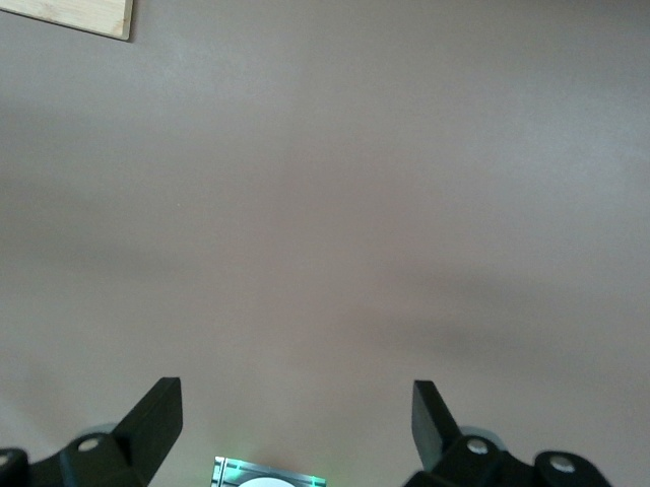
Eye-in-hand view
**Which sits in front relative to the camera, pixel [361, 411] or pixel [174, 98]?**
Pixel [174, 98] is closer.

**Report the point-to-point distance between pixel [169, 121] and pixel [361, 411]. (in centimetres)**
The distance is about 53.4 cm.

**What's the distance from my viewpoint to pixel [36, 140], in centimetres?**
55.5 cm from the camera.

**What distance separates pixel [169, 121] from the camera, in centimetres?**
I'd estimate 54.4 cm.

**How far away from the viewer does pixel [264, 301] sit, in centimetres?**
Approximately 60.3 cm.

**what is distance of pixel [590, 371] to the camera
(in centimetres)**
The depth is 61.4 cm.

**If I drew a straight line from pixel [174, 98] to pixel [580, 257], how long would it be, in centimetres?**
Around 62.3 cm.

